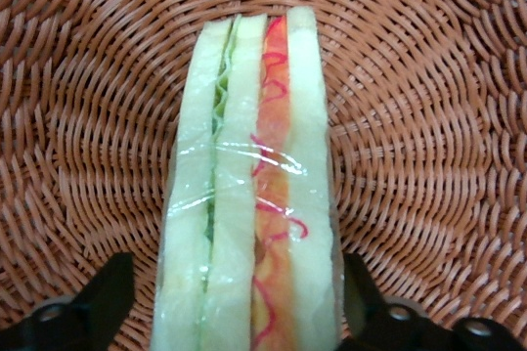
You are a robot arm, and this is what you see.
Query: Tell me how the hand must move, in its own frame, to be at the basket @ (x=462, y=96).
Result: right 0.101 m, up 0.070 m, forward 0.021 m
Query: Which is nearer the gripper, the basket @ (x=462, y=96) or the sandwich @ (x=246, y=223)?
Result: sandwich
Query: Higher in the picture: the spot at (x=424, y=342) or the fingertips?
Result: the fingertips
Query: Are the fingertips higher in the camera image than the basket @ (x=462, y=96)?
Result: no
